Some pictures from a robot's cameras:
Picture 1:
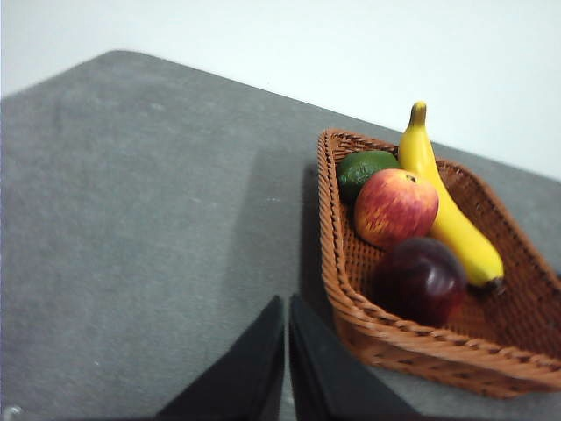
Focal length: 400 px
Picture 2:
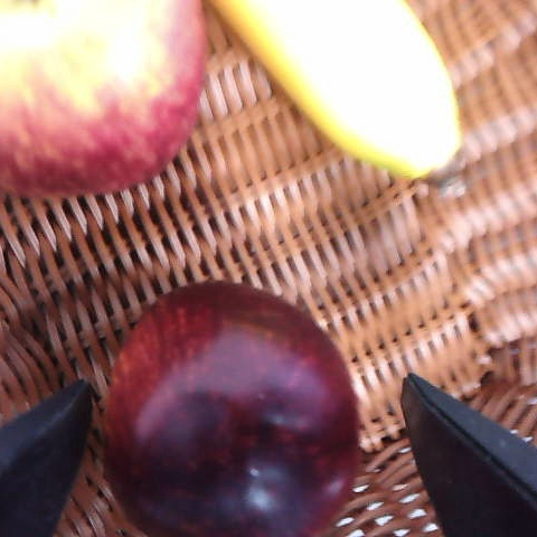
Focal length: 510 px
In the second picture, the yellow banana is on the right.
